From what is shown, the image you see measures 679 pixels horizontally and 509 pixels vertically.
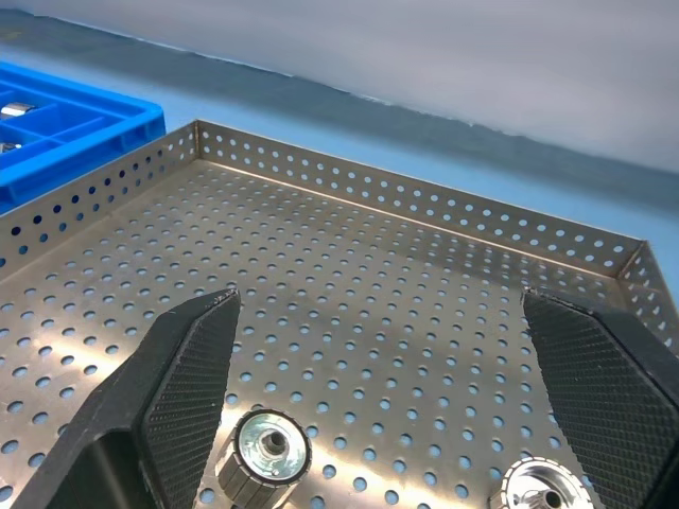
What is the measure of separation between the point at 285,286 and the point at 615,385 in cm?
25.0

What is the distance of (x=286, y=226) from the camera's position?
0.37m

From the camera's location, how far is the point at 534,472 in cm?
19.0

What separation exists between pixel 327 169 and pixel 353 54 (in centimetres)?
32.7

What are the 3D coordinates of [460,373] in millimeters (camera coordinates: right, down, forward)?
(79, 74, 261)

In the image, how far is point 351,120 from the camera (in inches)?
23.21

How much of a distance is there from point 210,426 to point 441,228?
34.0 centimetres

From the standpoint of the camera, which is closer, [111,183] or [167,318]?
[167,318]

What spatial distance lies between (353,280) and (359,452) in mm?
137

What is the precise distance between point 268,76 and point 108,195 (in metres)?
0.43

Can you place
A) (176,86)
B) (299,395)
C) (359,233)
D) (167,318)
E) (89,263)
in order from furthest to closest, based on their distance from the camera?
(176,86) > (359,233) > (89,263) > (299,395) > (167,318)

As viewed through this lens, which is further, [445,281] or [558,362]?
[445,281]

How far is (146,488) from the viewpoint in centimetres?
6.1

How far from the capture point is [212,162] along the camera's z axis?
43.7cm

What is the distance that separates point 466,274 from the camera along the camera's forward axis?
346 millimetres

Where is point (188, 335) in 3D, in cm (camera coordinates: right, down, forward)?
(-2.6, 1.4, 7.6)

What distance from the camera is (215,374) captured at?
8.7cm

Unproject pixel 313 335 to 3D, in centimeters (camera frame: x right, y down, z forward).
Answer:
(-1.3, 5.2, 27.2)

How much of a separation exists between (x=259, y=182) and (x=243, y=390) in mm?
240

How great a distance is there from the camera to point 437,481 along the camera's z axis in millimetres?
207

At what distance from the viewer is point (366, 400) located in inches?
9.38

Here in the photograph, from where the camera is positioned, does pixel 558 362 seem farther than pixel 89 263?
No

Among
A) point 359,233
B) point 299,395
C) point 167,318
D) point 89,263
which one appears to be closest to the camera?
point 167,318
